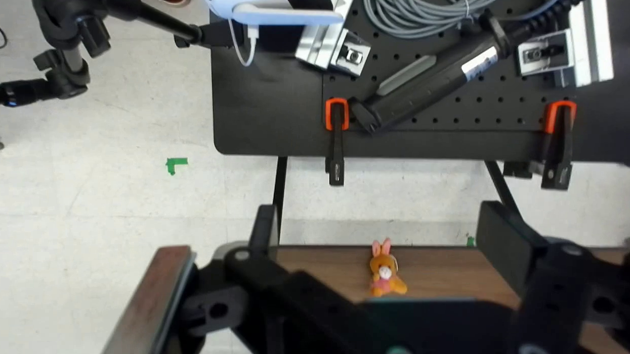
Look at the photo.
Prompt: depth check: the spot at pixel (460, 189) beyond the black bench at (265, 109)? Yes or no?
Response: Yes

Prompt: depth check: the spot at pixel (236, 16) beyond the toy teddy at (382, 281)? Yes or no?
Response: No

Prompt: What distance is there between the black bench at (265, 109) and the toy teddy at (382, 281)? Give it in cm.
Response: 32.2

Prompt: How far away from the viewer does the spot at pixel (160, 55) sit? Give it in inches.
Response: 49.9

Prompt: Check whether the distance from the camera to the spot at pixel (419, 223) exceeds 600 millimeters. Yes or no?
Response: Yes

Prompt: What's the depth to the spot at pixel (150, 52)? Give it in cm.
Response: 126.6

